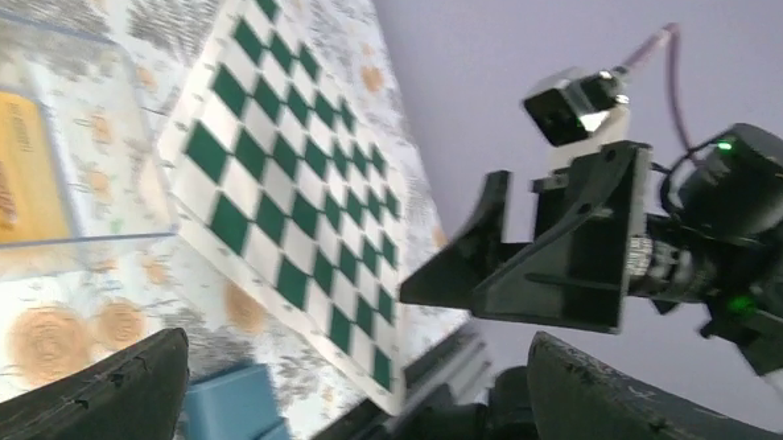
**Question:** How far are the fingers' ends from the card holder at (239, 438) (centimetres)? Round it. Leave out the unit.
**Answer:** 20

